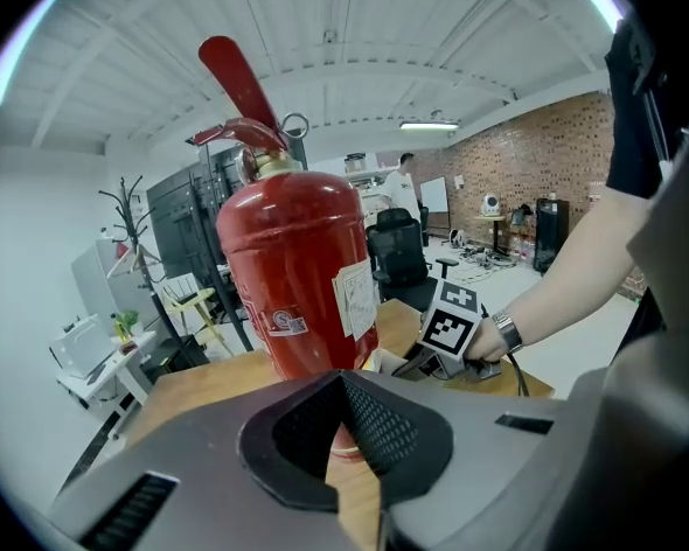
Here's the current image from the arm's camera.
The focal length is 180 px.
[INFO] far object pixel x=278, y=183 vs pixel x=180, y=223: Pixel x=180, y=223.
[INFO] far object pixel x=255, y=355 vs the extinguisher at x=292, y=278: Pixel x=255, y=355.
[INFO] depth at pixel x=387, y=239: 153.0cm.
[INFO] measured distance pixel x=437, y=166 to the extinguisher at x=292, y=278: 491.6cm.
